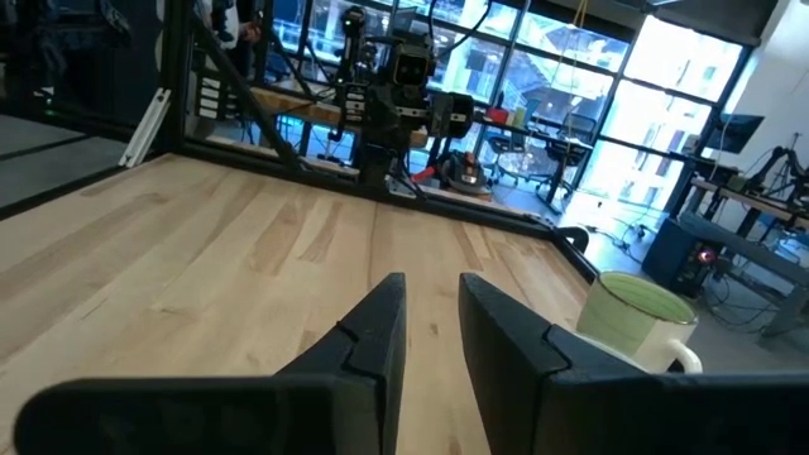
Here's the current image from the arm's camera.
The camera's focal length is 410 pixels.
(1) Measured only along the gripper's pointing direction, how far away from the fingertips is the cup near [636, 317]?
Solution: Around 0.198m
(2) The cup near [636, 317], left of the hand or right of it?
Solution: Right
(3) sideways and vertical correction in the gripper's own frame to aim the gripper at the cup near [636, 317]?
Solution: Right by 0.185m, down by 0.137m
